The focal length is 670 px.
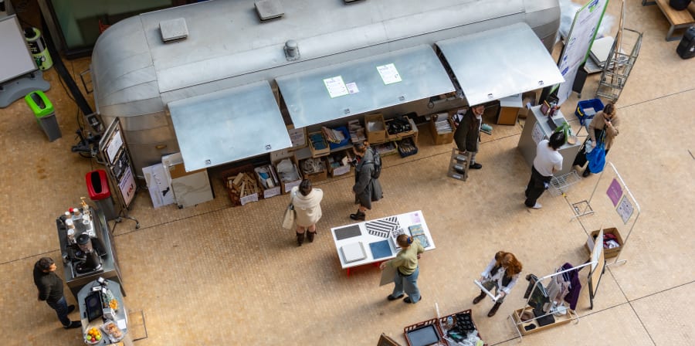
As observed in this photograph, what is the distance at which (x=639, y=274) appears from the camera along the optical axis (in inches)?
416

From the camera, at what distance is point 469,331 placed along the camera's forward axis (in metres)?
9.62

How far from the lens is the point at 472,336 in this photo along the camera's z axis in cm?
952

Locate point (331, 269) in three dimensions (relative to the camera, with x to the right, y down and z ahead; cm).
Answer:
(-25, 153, 1057)

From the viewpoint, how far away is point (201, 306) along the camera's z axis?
10102 mm

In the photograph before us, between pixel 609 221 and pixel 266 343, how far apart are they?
236 inches

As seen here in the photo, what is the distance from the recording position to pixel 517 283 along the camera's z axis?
10.5 metres

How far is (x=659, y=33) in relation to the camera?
14.5m

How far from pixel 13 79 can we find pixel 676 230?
483 inches

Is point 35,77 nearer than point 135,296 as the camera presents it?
No

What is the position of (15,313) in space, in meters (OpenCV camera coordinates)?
(-4.91, 2.07, 9.91)

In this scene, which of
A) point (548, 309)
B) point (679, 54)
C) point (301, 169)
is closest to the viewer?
point (548, 309)

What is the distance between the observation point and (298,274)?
1051 centimetres

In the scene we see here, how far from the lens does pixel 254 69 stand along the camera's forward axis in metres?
10.5

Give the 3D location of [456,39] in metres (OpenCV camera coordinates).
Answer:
(1.84, -2.25, 11.30)

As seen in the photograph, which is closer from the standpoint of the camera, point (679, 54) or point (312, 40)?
point (312, 40)

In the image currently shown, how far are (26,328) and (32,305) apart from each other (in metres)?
0.37

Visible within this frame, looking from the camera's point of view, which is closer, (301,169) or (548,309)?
(548,309)

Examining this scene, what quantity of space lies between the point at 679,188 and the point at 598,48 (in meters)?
3.53

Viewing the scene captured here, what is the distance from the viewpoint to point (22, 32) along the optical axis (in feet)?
40.5

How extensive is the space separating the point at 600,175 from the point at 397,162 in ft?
11.7

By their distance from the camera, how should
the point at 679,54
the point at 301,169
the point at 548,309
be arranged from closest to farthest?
the point at 548,309
the point at 301,169
the point at 679,54

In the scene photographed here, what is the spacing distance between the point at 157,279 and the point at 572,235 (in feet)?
22.1
